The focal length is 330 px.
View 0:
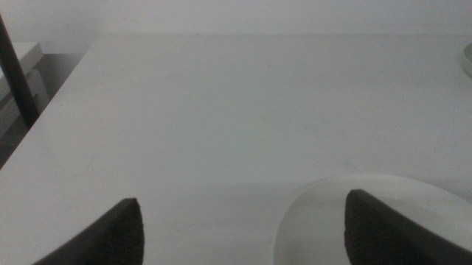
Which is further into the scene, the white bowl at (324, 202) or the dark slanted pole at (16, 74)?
The dark slanted pole, by depth.

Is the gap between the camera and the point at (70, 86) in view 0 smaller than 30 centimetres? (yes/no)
No.

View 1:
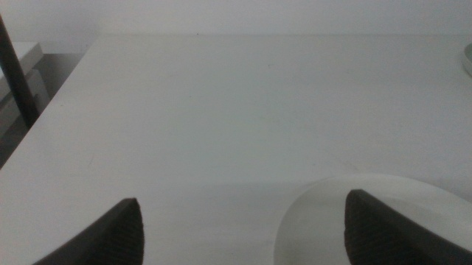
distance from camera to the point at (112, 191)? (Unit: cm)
Estimated at 30.4 centimetres.

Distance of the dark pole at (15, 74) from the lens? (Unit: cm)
It's 37.5 centimetres away.

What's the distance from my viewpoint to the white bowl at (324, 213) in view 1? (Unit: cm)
Approximately 28.6 centimetres.

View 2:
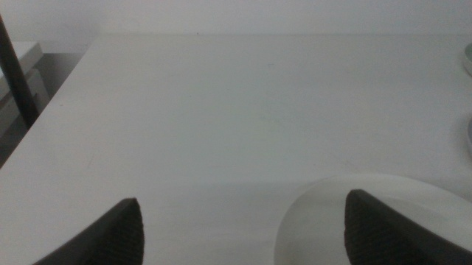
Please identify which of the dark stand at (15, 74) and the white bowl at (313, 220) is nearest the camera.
It's the white bowl.

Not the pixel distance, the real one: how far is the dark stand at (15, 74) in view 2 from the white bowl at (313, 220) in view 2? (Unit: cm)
About 35.6 centimetres, straight-line.

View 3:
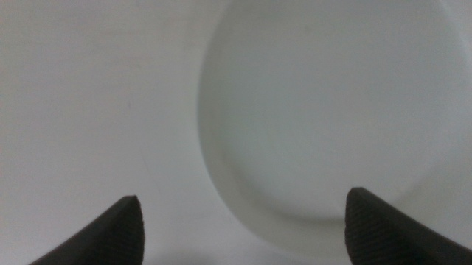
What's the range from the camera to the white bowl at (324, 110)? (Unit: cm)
It's about 19.0 centimetres away.

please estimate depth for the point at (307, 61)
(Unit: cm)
Approximately 18.3 centimetres.

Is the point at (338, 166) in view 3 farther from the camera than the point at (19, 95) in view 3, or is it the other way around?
The point at (338, 166) in view 3 is more distant.

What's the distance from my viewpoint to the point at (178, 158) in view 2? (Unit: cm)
Approximately 34.3 centimetres.

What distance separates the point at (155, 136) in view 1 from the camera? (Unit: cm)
The point at (155, 136) in view 1 sits about 37.1 centimetres away.

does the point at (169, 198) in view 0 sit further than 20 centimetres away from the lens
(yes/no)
Yes.

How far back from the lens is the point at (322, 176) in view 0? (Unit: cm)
I'd estimate 32.6 centimetres.

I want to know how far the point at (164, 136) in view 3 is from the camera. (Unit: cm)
Close to 17.7 centimetres.

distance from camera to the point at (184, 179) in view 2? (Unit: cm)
I'd say 31.8 centimetres.

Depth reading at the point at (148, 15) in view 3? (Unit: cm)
Depth: 16.3 centimetres.

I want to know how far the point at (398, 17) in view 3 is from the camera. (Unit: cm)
18.8 centimetres or so.

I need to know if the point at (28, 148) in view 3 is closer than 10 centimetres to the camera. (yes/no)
No.

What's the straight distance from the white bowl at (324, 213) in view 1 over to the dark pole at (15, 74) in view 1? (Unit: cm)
Approximately 36.1 centimetres.

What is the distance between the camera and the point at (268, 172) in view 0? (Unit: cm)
I'd say 32.9 centimetres.

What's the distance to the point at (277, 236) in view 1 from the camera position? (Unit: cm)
I'd estimate 25.3 centimetres.

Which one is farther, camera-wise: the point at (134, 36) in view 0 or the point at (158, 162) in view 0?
The point at (134, 36) in view 0, it's more distant.

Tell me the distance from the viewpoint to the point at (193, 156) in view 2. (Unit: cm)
That's 34.5 centimetres.

